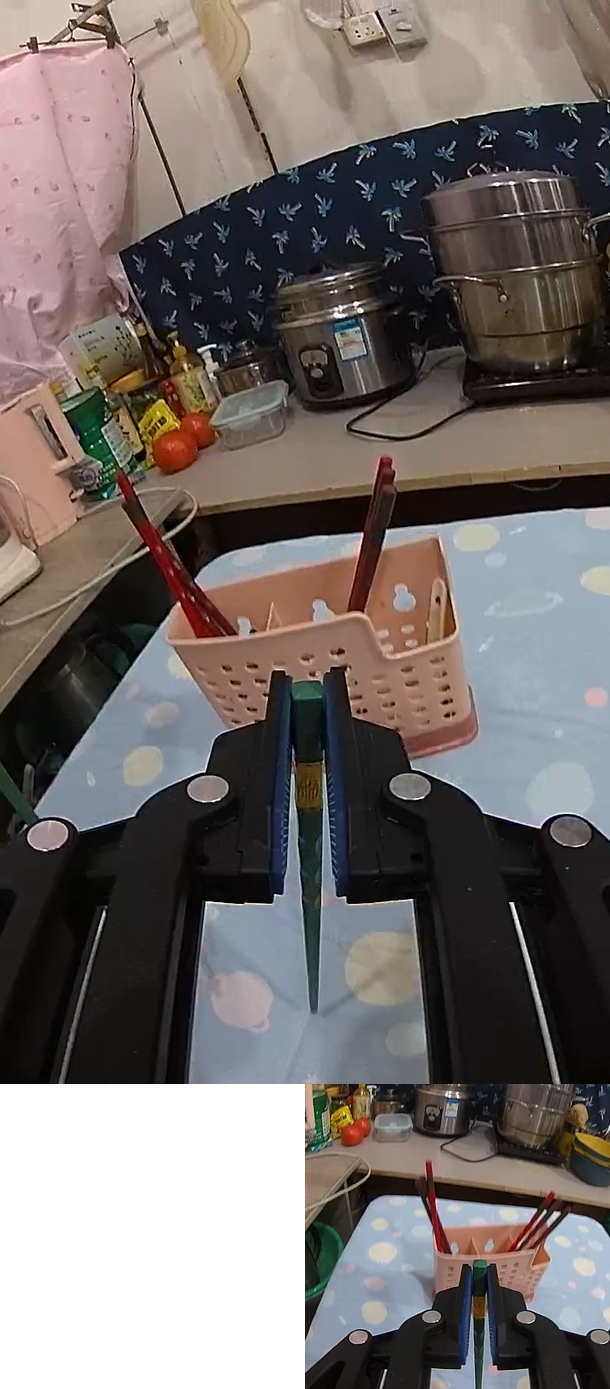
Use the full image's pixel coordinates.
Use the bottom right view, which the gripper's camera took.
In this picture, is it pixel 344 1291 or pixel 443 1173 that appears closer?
pixel 344 1291

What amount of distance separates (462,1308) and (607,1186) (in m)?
0.951

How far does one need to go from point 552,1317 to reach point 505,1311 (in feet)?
1.206

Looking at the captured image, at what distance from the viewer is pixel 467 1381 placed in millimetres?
312

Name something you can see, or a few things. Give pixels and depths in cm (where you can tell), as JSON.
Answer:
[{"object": "pink holder", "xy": [517, 1273], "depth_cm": 35.4}, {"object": "green chopstick", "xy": [479, 1344]}, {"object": "blue cloth", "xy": [385, 1282], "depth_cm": 43.3}]

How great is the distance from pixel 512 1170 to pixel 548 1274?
1.403 ft

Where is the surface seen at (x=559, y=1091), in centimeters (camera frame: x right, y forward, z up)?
(35.0, 66.0, 49.6)

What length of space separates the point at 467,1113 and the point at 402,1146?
30.4cm

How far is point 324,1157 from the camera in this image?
63.6cm

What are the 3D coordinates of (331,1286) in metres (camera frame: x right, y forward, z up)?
(-0.241, 0.407, -0.101)

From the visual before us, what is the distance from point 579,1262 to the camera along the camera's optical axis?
513 mm

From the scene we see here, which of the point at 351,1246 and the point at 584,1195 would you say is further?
the point at 584,1195

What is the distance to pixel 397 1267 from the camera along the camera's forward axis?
0.464 meters

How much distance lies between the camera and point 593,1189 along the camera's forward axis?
29.90 inches

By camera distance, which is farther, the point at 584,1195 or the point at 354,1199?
the point at 354,1199

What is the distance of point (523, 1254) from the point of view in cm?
32.3

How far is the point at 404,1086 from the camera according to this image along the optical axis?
1024 millimetres

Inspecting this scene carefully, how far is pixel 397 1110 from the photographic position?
964 mm
